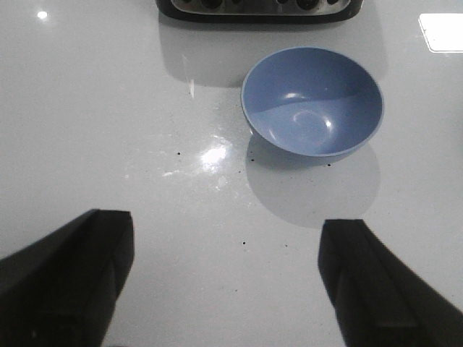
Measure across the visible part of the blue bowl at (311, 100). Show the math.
Physical size ~ 13.4 cm
Edge pixels: (245, 78), (379, 126)
Size in the image = sqrt((379 - 245)**2 + (126 - 78)**2) = 142 px
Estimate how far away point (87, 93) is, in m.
0.42
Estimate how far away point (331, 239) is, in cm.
9.8
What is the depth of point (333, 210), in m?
0.34
